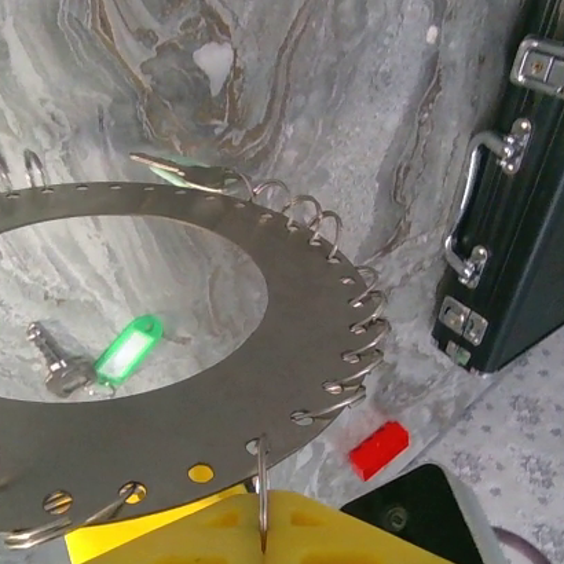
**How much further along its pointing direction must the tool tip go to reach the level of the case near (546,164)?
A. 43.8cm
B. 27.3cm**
B. 27.3cm

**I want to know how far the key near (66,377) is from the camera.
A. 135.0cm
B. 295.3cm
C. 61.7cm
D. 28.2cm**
D. 28.2cm

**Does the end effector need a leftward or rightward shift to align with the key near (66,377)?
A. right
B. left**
B. left

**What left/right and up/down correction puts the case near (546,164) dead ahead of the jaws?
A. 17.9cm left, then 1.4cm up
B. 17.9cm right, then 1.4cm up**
B. 17.9cm right, then 1.4cm up

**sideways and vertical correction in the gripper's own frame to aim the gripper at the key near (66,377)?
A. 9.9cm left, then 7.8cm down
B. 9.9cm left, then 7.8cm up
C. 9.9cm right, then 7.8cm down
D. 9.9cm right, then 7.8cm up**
A. 9.9cm left, then 7.8cm down

